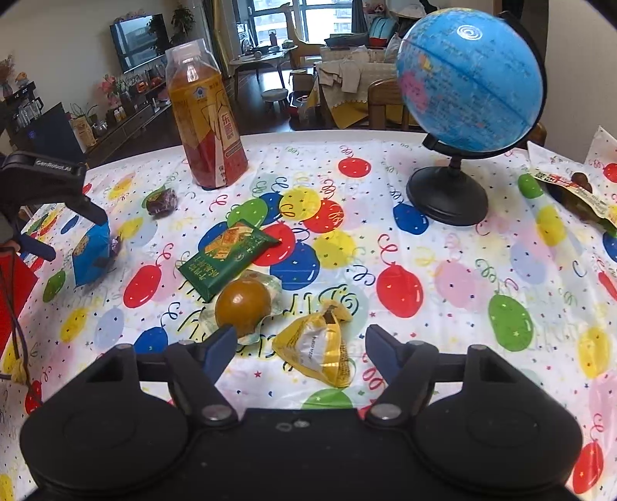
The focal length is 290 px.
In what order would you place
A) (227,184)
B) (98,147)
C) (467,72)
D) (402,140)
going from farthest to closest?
1. (98,147)
2. (402,140)
3. (227,184)
4. (467,72)

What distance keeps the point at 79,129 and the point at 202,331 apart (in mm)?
2626

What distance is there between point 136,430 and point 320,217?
0.254 m

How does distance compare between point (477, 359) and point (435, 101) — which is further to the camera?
point (435, 101)

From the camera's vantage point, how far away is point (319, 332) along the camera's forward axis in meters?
0.159

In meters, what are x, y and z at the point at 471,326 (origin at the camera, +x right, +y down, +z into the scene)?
(0.126, 0.048, 0.185)

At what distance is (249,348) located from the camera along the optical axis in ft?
0.652

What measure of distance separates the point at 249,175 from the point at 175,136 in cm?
263.4

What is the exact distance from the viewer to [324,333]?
16.0cm

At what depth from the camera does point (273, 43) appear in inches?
117.49

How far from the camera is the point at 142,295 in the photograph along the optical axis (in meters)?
0.241

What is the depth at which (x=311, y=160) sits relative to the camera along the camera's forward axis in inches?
14.02

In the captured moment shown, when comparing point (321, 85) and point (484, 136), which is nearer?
point (484, 136)

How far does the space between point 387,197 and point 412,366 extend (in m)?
0.241

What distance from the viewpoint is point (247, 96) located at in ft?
9.825

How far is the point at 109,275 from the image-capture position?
264 mm

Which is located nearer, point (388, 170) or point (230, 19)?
point (388, 170)

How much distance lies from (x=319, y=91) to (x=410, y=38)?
171.8 centimetres

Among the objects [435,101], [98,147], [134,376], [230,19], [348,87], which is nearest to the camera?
[134,376]

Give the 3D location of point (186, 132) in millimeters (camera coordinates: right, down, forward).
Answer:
(-131, -147, 283)

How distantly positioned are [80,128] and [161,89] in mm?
1436

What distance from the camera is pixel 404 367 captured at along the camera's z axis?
0.077 metres

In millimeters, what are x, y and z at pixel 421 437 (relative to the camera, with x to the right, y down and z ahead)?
(24, 35, 46)
